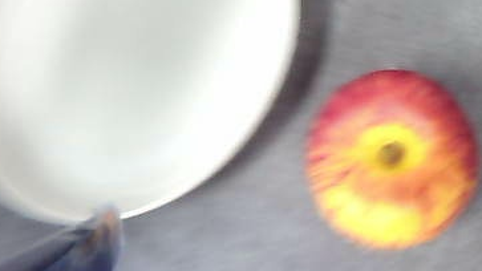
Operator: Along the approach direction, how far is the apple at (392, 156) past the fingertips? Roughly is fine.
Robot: 0.09 metres
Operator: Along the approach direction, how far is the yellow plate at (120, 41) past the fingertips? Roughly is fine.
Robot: 0.23 metres
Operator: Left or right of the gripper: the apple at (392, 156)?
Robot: right
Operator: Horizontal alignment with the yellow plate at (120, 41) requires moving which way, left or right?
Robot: left
